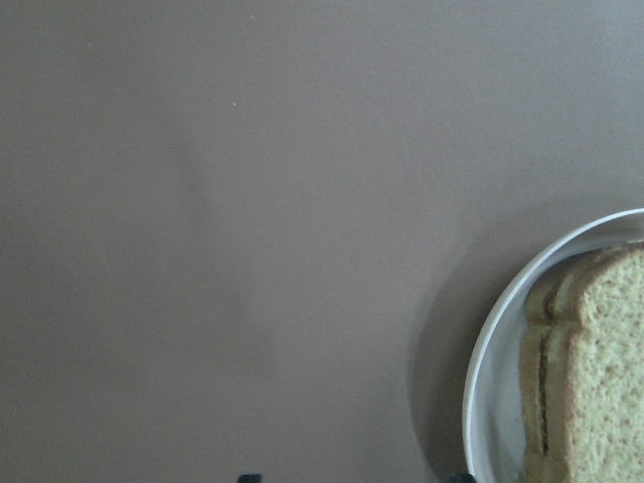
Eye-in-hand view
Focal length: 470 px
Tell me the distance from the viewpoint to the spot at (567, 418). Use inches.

Roughly 7.9 inches.

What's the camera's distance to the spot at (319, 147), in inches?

I'd estimate 8.6 inches.

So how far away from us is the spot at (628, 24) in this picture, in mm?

247 millimeters or so.

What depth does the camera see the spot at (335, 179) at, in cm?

About 22.1 centimeters from the camera.

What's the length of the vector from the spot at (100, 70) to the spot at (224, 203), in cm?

Best guess: 7.5 centimeters.

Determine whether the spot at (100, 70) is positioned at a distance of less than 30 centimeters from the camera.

yes

